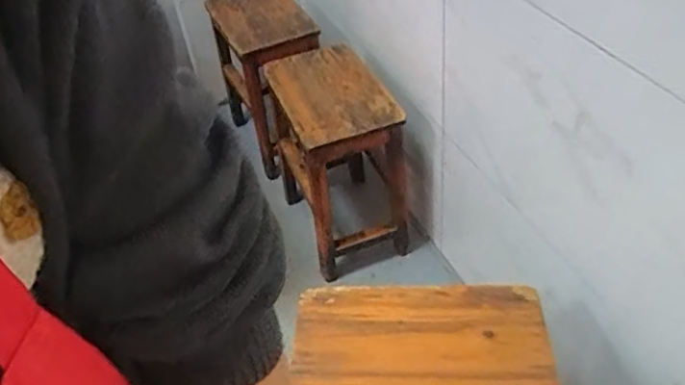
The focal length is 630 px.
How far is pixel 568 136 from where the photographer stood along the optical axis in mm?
1002

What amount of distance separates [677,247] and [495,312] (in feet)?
0.896

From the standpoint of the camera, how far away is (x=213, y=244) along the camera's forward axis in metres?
0.249

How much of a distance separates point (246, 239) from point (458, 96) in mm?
1102

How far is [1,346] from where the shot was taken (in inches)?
7.01

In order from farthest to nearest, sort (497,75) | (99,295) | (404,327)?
1. (497,75)
2. (404,327)
3. (99,295)

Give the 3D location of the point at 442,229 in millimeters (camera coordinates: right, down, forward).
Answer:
(254, 94, 1602)

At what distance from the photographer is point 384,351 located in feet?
3.101

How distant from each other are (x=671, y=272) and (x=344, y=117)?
0.727 meters

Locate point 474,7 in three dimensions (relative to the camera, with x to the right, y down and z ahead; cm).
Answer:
(24.0, -33.6, 114.0)

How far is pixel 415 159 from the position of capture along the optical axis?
1612 mm

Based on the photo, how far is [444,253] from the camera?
1641 mm

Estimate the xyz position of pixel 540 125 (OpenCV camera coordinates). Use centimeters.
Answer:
(33.6, -11.4, 106.8)

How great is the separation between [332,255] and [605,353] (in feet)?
2.254

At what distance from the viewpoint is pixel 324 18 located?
2.014 meters

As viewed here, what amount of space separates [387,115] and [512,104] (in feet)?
1.112

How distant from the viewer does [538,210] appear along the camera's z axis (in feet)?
3.788

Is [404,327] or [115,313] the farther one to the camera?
[404,327]

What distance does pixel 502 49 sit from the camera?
3.628 feet

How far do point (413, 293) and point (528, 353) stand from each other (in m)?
0.201

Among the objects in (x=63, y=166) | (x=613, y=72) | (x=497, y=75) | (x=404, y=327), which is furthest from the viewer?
(x=497, y=75)

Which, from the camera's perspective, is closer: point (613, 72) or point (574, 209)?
point (613, 72)

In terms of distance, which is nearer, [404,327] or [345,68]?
[404,327]
